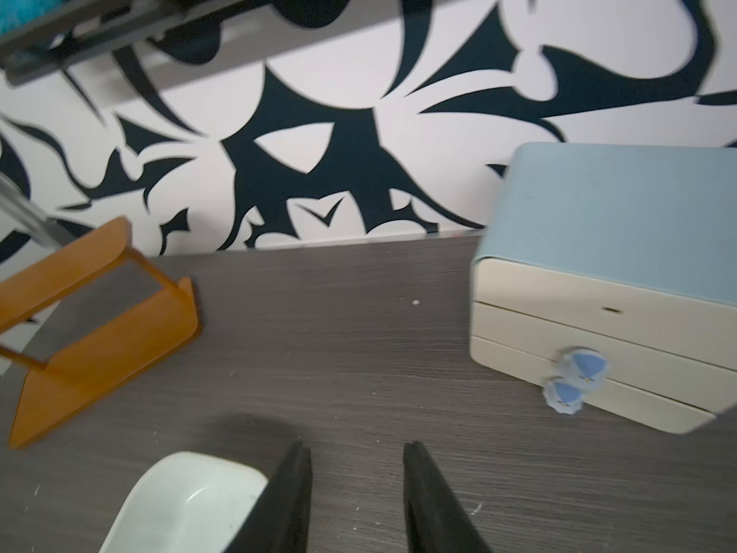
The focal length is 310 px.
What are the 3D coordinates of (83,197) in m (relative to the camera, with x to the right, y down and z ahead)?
(-0.526, -0.137, 0.570)

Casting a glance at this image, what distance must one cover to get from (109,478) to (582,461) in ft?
1.654

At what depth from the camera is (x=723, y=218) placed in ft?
0.631

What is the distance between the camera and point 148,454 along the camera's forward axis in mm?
369

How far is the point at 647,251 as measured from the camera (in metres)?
0.193

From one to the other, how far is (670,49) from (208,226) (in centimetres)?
65.3

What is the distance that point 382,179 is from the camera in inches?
17.53

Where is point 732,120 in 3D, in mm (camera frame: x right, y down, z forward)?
(380, -152, 325)

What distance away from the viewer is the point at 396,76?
0.351 meters

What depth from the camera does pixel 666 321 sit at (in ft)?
0.615

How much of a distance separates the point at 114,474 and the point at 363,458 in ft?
0.991

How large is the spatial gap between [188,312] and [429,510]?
0.510 meters

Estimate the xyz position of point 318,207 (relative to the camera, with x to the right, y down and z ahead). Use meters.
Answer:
(-0.081, -0.104, 0.498)

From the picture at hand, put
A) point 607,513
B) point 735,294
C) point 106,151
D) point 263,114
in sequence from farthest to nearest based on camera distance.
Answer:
point 106,151 → point 263,114 → point 607,513 → point 735,294

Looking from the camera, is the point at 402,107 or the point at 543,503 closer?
the point at 543,503

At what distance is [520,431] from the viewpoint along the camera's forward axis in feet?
0.965

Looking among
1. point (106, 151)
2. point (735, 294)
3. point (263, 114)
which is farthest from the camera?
point (106, 151)

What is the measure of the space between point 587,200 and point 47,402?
702mm

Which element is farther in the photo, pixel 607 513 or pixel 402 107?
pixel 402 107

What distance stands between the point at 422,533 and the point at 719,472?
1.089ft

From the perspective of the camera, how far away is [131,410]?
41.0 centimetres

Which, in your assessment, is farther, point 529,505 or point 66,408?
point 66,408

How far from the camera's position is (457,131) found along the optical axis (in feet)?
1.254
